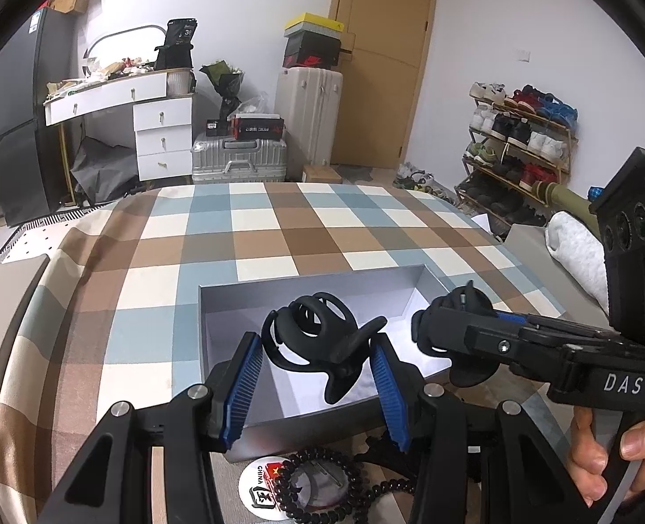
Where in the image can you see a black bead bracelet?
[315,488]

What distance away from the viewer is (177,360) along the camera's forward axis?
0.582 feet

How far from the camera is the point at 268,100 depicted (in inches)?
63.14

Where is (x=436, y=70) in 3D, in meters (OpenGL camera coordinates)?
(0.934, 1.568, -1.677)

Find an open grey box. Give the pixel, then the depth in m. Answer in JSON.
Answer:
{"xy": [226, 306], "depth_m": 0.174}

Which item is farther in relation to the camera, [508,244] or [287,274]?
[508,244]

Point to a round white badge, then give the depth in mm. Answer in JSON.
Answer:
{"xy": [266, 483], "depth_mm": 115}

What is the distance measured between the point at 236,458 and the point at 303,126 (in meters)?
1.54

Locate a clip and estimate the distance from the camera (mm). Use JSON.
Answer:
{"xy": [315, 342], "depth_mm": 104}

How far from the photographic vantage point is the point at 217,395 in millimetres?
71

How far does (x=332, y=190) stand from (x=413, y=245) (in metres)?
0.20

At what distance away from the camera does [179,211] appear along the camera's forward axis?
0.36 m

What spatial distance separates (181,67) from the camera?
101.9 cm

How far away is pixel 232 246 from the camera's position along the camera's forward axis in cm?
31.0

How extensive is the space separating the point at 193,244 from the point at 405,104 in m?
2.29

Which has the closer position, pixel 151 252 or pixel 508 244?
pixel 151 252

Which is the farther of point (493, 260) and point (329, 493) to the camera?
point (493, 260)

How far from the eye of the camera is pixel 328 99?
4.382 ft

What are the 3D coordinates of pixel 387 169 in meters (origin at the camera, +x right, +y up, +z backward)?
(0.575, 0.821, -2.281)

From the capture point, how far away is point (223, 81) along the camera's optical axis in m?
1.29

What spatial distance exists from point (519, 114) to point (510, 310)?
1360mm
